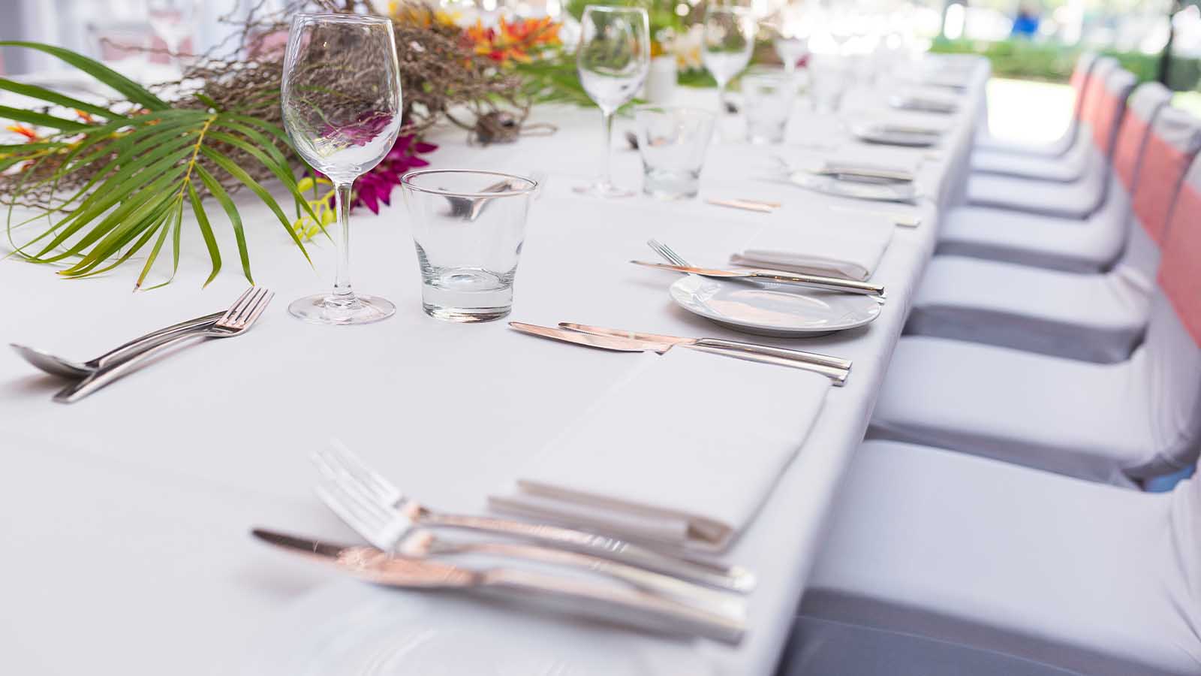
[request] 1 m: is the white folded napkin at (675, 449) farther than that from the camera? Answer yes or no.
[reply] No
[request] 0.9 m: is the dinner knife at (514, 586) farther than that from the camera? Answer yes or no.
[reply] No
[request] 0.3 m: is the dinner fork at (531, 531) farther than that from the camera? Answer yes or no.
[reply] Yes
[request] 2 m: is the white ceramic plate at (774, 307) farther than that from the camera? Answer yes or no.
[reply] No
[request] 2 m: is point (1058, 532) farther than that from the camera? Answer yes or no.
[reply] No
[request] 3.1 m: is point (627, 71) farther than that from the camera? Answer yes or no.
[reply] No
